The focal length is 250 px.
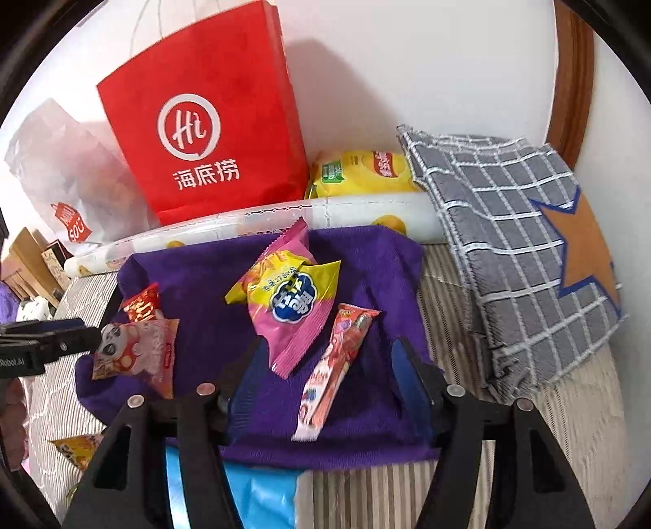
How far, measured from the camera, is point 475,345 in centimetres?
18.5

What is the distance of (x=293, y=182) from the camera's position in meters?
0.27

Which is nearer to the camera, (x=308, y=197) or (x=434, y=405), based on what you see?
(x=434, y=405)

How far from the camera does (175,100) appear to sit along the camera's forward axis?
6.96 inches

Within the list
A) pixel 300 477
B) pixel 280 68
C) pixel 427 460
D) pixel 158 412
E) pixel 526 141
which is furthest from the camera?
pixel 526 141

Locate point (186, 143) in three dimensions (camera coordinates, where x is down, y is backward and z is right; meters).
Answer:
(-0.151, -0.221, -0.164)

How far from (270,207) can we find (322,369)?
0.569ft

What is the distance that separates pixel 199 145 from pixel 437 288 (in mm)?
300

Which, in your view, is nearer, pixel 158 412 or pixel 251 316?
pixel 158 412

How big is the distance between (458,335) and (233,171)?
291 millimetres

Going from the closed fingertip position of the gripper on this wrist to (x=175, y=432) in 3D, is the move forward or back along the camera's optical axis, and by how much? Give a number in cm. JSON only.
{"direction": "back", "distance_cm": 7.3}

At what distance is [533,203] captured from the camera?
22.6cm

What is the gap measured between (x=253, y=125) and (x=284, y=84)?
0.06 m

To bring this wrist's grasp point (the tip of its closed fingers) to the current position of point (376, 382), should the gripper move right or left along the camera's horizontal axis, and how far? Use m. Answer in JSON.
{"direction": "right", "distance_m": 0.034}

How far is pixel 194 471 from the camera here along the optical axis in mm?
38

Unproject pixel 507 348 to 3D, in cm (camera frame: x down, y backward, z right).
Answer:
(5.3, -14.5, 13.0)

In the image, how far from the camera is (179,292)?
0.831ft

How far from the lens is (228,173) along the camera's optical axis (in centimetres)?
25.6

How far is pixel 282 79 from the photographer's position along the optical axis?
191 millimetres

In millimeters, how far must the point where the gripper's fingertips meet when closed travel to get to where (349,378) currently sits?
69

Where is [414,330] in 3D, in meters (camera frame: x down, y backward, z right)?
(0.039, -0.172, 0.061)

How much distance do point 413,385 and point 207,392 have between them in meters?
0.07

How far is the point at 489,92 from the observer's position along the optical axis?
9.99 inches

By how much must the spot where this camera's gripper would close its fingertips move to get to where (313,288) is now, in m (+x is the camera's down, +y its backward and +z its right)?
(-0.027, -0.062, -0.014)

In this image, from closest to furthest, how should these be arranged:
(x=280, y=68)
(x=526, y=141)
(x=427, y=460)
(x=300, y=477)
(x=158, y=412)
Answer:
(x=158, y=412) < (x=300, y=477) < (x=427, y=460) < (x=280, y=68) < (x=526, y=141)

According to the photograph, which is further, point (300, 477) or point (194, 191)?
point (194, 191)

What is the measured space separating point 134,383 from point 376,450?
0.24 m
